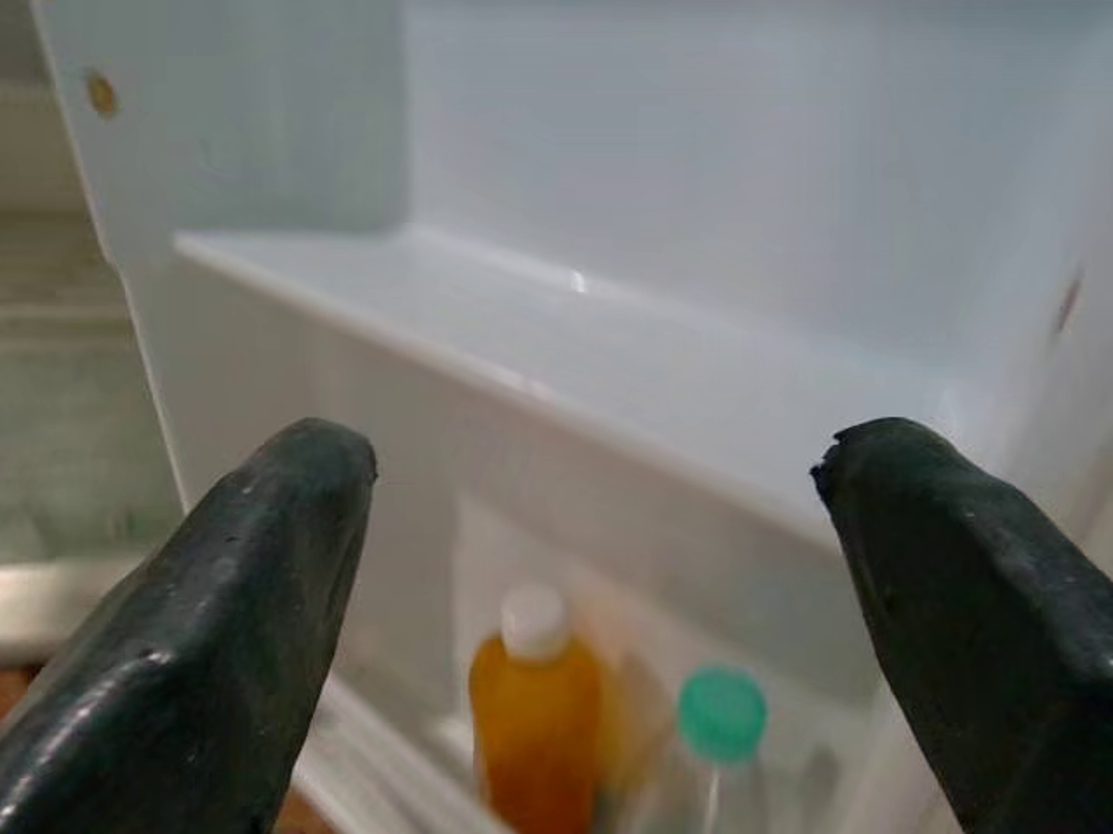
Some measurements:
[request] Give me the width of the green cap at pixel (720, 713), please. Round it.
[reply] roughly 3 cm
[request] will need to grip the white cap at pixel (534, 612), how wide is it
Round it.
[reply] I'd put it at 3 cm.
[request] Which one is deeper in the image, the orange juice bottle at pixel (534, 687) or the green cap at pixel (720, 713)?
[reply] Looks like the orange juice bottle.
